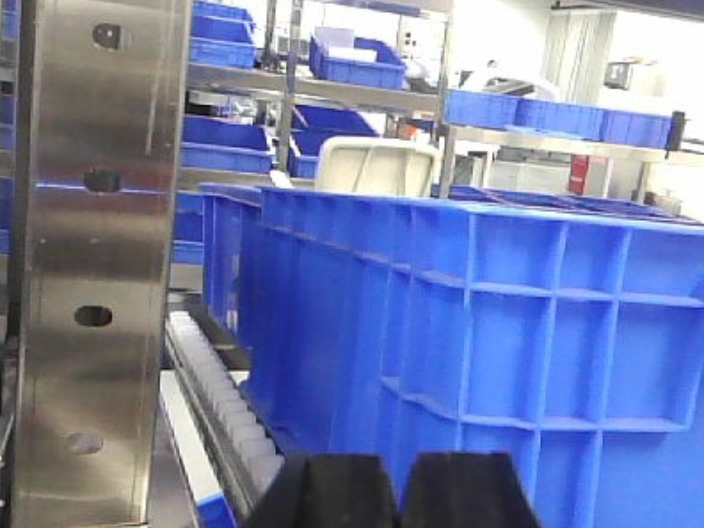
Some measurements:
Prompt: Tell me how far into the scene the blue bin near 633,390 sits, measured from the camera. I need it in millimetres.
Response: approx. 343 millimetres

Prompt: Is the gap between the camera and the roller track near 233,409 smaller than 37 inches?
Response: yes

